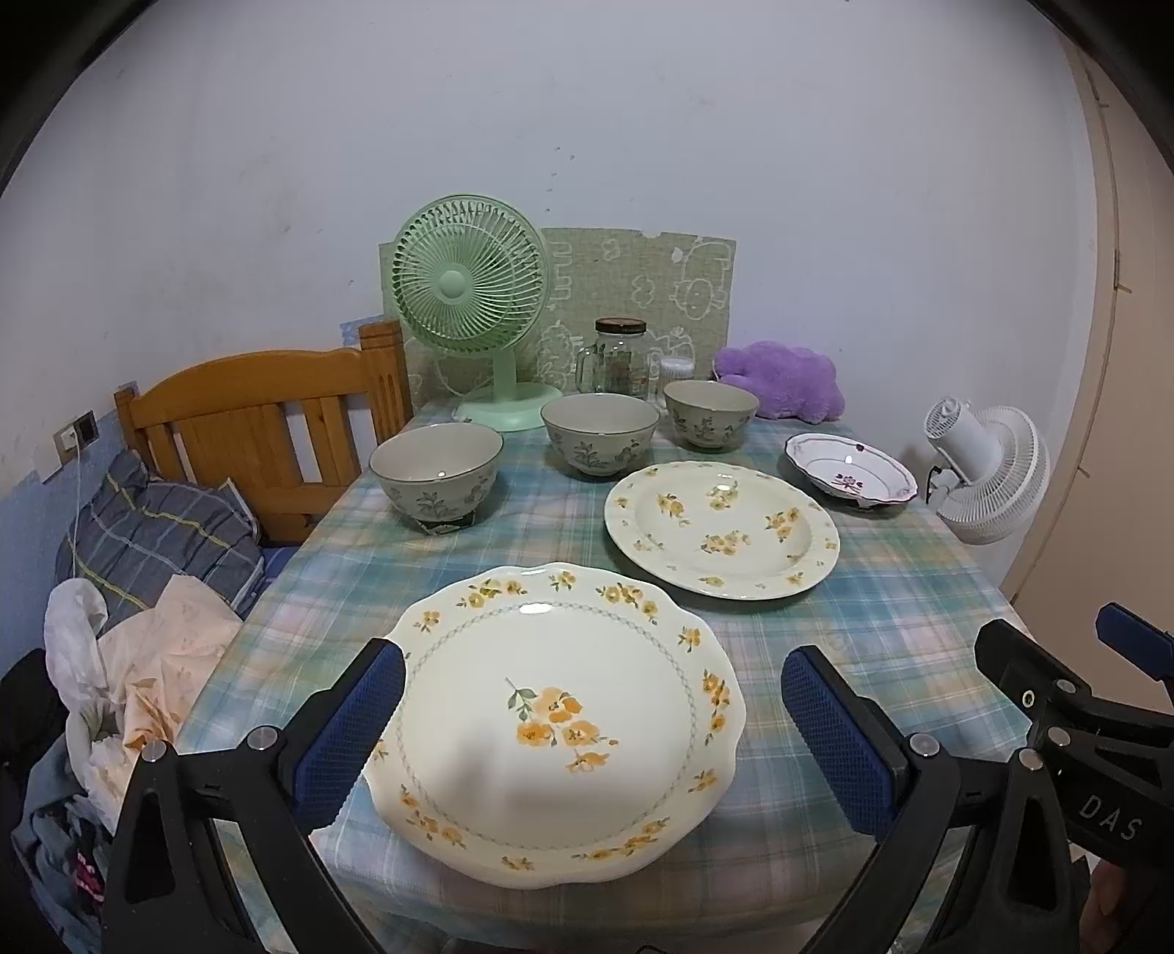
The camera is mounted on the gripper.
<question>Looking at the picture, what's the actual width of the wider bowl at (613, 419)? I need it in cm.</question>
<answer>around 10.4 cm</answer>
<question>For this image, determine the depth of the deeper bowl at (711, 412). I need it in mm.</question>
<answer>around 504 mm</answer>
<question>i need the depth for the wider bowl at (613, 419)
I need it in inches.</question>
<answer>around 20.8 in</answer>
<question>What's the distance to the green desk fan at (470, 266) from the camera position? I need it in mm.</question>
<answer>around 454 mm</answer>
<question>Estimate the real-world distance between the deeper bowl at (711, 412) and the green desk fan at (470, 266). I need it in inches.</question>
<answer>around 13.0 in</answer>
